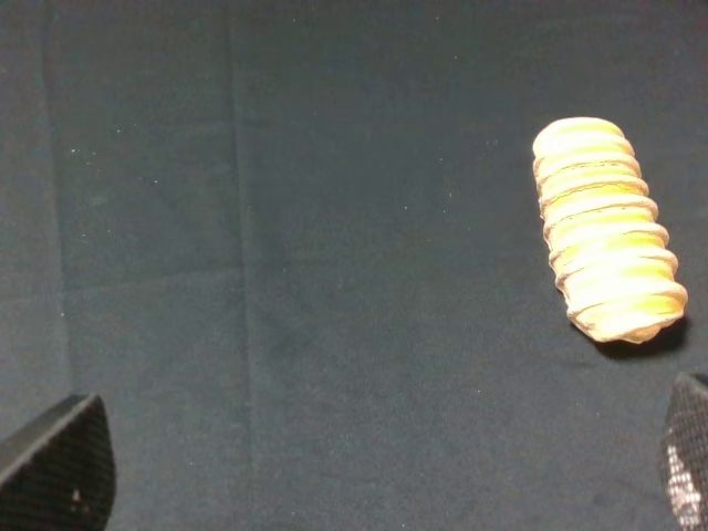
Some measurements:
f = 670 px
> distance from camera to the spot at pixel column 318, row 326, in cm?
38.2 centimetres.
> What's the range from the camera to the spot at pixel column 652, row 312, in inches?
13.6 inches.
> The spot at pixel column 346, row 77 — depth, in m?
0.478 metres.
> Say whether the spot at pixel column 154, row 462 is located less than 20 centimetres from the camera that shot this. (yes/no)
No.
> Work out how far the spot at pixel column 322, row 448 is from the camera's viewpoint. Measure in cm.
34.8 centimetres.
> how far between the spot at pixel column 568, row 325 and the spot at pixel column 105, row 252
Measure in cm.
27.4 centimetres.
